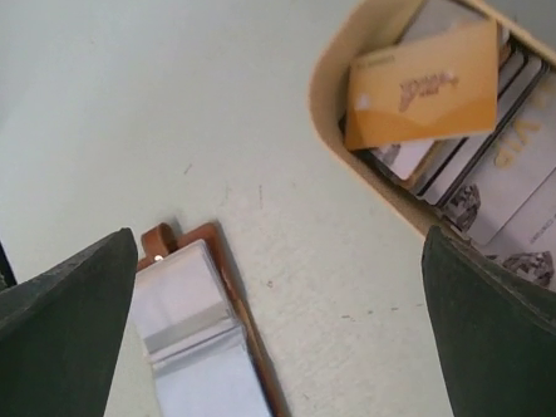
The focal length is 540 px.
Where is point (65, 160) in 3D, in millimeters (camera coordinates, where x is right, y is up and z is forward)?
(-184, 42, 470)

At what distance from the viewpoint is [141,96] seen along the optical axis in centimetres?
41.7

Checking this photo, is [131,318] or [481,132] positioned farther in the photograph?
[131,318]

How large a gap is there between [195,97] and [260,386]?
7.99 inches

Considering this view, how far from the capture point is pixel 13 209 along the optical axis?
516 mm

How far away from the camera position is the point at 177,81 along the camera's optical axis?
39.5cm

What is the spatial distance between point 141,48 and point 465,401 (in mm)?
371

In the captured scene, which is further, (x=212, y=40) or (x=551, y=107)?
(x=212, y=40)

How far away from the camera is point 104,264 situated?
0.405ft

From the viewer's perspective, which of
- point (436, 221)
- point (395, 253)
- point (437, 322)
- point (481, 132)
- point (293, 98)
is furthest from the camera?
point (293, 98)

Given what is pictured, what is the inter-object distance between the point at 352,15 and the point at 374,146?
6.8cm

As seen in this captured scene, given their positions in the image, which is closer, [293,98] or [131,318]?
[293,98]

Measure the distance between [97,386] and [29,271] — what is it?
16.91 inches

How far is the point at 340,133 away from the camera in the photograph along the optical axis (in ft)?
0.986

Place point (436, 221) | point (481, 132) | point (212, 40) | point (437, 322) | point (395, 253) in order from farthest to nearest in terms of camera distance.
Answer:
point (212, 40), point (395, 253), point (436, 221), point (481, 132), point (437, 322)

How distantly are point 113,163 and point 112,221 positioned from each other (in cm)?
4.7

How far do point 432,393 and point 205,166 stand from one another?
207mm

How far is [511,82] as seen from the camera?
0.253 meters

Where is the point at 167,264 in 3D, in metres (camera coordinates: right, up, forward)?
(-0.079, -0.039, 0.389)

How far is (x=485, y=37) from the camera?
0.244m

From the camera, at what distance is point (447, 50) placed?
257mm

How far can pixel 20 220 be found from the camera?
0.510 meters

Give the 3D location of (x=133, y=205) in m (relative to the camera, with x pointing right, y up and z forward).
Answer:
(-0.113, 0.003, 0.426)
